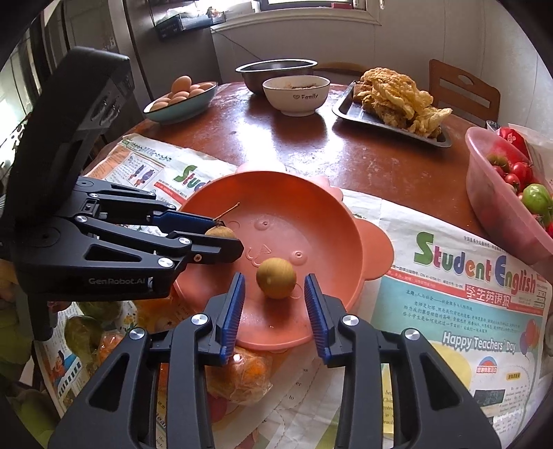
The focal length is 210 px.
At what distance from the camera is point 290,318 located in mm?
128

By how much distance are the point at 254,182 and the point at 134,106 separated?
0.827m

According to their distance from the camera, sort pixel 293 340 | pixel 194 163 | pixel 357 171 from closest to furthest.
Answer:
1. pixel 293 340
2. pixel 357 171
3. pixel 194 163

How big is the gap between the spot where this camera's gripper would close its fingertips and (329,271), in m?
0.042

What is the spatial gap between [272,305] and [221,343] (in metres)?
0.071

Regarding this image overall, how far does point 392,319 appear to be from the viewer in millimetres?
122

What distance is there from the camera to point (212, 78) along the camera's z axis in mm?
944

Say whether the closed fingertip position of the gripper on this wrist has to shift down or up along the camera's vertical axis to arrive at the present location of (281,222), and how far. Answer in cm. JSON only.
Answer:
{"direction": "up", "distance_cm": 4.1}

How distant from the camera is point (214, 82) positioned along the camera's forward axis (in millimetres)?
404

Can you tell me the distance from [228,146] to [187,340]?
27.2cm

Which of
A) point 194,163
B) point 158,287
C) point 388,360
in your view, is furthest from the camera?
point 194,163

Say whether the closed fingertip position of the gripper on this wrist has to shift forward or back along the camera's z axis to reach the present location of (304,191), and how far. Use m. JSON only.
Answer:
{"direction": "forward", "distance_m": 0.049}

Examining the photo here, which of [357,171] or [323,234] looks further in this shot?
[357,171]

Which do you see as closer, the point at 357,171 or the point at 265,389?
the point at 265,389

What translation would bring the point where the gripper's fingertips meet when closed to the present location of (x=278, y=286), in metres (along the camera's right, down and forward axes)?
(0.002, -0.001, -0.003)

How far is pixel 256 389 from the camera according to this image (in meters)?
0.084

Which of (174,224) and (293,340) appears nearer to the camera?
(293,340)

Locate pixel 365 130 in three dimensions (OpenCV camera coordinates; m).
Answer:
(0.141, -0.152, 0.282)

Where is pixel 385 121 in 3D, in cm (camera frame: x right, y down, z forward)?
(18.0, -17.2, 27.8)

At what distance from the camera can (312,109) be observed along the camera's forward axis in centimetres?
30.6

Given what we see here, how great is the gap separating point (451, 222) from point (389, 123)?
194 mm

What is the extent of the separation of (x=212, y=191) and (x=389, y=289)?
0.559 ft

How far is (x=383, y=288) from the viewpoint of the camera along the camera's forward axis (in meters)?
0.137

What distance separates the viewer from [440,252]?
14.2 centimetres

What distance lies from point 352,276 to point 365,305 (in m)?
0.028

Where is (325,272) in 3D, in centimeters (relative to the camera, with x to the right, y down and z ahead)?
(3.6, 3.2, 14.7)

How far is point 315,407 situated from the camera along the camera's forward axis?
9.4 cm
